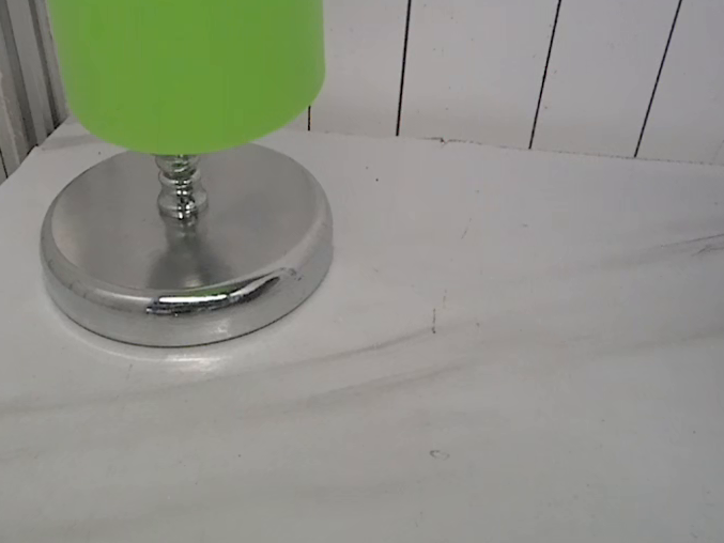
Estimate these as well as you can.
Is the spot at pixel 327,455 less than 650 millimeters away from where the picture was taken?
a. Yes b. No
a.
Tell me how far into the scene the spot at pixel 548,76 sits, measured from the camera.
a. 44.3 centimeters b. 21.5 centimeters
a.
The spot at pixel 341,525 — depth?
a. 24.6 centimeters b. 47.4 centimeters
a.
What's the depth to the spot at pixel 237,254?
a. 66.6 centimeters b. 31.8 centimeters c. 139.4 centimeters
b.
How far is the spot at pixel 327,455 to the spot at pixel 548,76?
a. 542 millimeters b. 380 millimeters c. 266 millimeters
c.
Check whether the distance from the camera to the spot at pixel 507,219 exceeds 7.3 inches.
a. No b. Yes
b.
